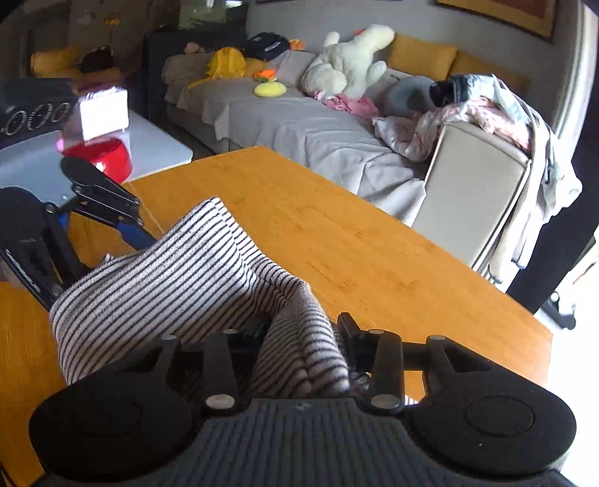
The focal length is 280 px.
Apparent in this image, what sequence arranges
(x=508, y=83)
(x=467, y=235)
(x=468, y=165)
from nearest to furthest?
(x=468, y=165)
(x=467, y=235)
(x=508, y=83)

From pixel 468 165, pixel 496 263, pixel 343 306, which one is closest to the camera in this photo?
pixel 343 306

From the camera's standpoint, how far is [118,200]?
0.664 feet

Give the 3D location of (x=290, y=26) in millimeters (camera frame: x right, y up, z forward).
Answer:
(-99, 1886, 1731)

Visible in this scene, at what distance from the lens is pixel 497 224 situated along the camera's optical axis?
572mm

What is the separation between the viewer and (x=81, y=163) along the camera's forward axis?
17.7 cm

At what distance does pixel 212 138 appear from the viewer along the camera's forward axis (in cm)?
154.5

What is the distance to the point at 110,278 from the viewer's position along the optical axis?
0.121 metres

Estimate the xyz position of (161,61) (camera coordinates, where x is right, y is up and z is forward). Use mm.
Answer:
(-1251, 1712, 1792)

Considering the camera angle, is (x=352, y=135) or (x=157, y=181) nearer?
(x=157, y=181)

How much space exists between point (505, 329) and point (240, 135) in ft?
4.442

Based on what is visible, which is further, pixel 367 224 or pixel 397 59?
pixel 397 59

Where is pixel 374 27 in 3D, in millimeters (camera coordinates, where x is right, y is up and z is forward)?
(397, 1269, 1131)

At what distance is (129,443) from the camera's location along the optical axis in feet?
0.126

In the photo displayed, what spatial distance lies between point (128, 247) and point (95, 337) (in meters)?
0.200

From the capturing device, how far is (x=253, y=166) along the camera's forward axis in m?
0.458

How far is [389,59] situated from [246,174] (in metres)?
1.374

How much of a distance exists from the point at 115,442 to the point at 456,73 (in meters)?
1.614

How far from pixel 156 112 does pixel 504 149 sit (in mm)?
2565

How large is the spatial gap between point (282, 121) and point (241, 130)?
12.33 inches

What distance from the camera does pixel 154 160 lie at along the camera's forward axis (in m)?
0.698

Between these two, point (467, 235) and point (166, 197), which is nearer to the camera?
point (166, 197)

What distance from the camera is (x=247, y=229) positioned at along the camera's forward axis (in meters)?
0.325
